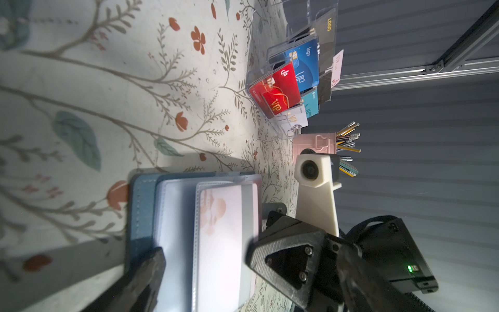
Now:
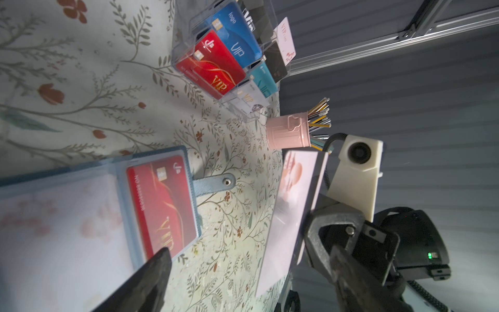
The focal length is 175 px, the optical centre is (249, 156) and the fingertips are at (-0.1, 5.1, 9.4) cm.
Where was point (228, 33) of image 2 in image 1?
[299, 63]
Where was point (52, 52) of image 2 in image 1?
[185, 83]
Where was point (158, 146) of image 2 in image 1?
[232, 166]
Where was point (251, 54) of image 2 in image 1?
[310, 82]
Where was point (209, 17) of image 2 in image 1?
[289, 50]
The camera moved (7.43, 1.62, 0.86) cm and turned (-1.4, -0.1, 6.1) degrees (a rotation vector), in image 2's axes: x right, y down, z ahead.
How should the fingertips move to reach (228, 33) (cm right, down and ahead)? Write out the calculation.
Same point in image 1: (299, 63)
Lens distortion: small
Corrected for the turn = (299, 63) rotated by (1.4, 0.1, -6.1) degrees = (289, 53)
Disparity in x = 289 − 228 = 61 px
Pixels from centre = 289 − 249 = 40 px
Depth = (focal length × move right − pixels from centre × move ahead) ÷ disparity = (175 × 7.43 − 40 × 0.86) ÷ 61 = (1300.25 − 34.4) ÷ 61 = 1265.85 ÷ 61 = 20.8 cm
Right of the camera ≈ -2.5 cm
Down from the camera ≈ -13.7 cm
Offset = (right, down, depth) − fingertips = (-2.5, -13.7, 20.8) − (-0.1, 5.1, 9.4) = (-2.4, -18.8, 11.4) cm
If I closed now, would that point be between the fingertips? no
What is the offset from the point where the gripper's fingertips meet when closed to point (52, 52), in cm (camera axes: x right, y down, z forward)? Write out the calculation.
Same point in image 1: (185, 83)
Lens distortion: small
Corrected for the turn = (185, 83) rotated by (1.4, 0.1, -6.1) degrees = (177, 85)
Disparity in x = 177 − 52 = 125 px
Pixels from centre = 177 − 249 = -72 px
Depth = (focal length × move right − pixels from centre × move ahead) ÷ disparity = (175 × 7.43 − (-72) × 0.86) ÷ 125 = (1300.25 − (-61.92)) ÷ 125 = 1362.17 ÷ 125 = 10.9 cm
Right of the camera ≈ -12.3 cm
Down from the camera ≈ -6.0 cm
Offset = (right, down, depth) − fingertips = (-12.3, -6.0, 10.9) − (-0.1, 5.1, 9.4) = (-12.2, -11.1, 1.5) cm
If I closed now, would that point be between the fingertips? no
